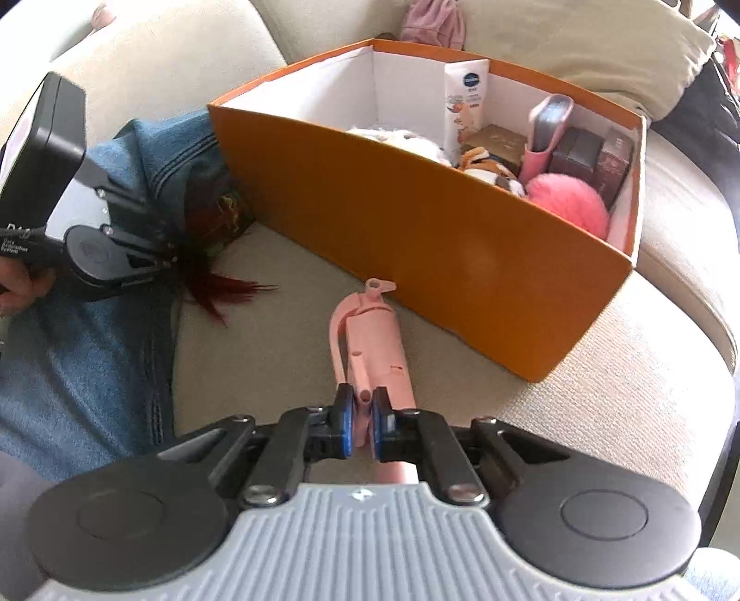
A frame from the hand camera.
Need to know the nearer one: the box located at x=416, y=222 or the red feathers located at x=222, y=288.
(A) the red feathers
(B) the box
B
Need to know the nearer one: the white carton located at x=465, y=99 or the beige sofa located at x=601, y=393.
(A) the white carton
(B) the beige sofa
B
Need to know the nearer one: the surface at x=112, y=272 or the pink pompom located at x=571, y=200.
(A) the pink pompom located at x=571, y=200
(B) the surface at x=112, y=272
B
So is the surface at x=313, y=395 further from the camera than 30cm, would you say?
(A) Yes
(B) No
B
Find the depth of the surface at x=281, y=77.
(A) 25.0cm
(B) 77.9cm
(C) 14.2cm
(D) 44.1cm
A
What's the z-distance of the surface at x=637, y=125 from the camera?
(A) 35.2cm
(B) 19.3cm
B
